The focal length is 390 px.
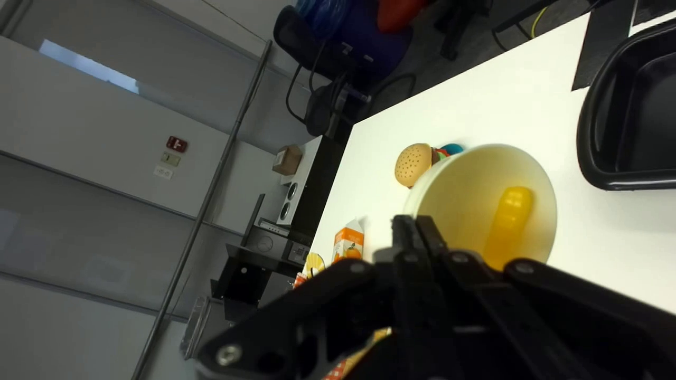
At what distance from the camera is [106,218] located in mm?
2477

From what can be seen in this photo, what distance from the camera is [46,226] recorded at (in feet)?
7.67

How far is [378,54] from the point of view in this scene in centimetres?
278.4

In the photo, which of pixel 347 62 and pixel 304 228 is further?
pixel 347 62

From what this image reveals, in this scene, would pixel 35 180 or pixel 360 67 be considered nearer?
pixel 35 180

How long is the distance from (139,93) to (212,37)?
0.66m

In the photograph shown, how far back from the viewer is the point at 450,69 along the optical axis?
217.6cm

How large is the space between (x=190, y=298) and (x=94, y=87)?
1492 millimetres

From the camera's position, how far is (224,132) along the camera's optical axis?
278.8cm

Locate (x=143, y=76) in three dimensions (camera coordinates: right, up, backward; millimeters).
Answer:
(-1315, 773, -2609)

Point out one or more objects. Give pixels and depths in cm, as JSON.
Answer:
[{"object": "black tray", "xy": [602, 177], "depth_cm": 32.4}]

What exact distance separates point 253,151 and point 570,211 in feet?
8.64

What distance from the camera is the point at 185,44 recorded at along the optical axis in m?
2.74

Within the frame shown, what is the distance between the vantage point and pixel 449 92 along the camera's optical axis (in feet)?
2.12

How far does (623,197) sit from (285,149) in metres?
2.45

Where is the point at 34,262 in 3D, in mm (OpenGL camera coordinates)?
(-1811, -425, -2301)

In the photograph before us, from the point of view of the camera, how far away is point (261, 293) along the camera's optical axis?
248.1 centimetres

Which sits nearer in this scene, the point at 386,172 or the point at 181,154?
the point at 386,172
